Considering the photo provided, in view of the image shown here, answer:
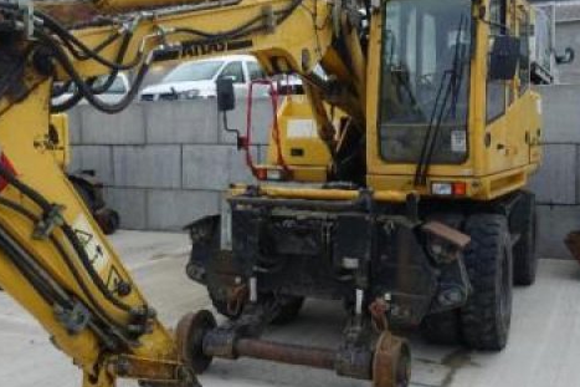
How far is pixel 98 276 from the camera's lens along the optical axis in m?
3.44

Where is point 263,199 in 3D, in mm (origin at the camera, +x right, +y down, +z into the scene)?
(-184, 43, 5213)

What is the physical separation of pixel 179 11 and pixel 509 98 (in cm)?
303

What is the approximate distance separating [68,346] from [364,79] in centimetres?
336

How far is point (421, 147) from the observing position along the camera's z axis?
5516mm

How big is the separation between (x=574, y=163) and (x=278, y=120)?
408cm

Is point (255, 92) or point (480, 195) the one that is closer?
point (480, 195)

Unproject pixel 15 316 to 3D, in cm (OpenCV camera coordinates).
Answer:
(-246, 110, 663)

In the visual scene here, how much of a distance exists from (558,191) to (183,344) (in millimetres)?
5624

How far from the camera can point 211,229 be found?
560 centimetres

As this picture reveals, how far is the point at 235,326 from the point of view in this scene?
501 cm

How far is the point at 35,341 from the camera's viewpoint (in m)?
5.86

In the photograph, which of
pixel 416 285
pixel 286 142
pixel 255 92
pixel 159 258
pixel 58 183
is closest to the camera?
pixel 58 183

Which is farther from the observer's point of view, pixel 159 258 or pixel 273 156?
pixel 159 258

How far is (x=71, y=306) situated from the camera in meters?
3.32

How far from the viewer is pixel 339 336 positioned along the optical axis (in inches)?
236

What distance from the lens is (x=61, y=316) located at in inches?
129

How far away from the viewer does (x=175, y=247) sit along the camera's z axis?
10.1 metres

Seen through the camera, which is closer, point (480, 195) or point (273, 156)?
point (480, 195)

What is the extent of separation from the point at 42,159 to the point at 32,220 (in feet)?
0.92

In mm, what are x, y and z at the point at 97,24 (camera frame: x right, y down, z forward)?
(-989, -867, 3772)

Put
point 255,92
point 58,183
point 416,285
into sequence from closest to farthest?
point 58,183
point 416,285
point 255,92

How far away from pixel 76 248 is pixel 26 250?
0.74 ft
